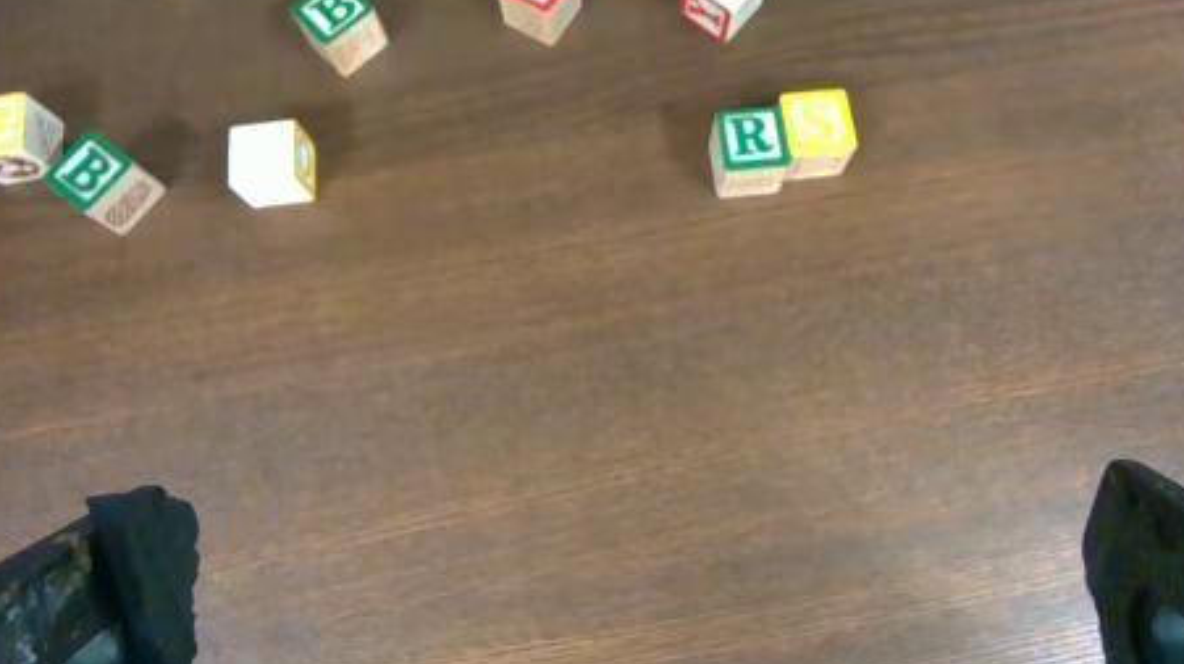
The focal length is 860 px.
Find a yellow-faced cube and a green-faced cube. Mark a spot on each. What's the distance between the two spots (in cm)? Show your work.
Yellow-faced cube: at (11, 135), depth ≈ 38.4 cm
Green-faced cube: at (337, 19), depth ≈ 40.3 cm
Gap in the image plane ≈ 15.4 cm
Depth gap = 40.3 − 38.4 = 1.9 cm
Distance = √(gap in the image plane² + depth gap²) = √(15.4² + 1.9²) = 15.5 cm
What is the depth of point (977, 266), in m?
0.39
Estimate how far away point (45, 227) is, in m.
0.40
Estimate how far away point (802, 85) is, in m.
0.42
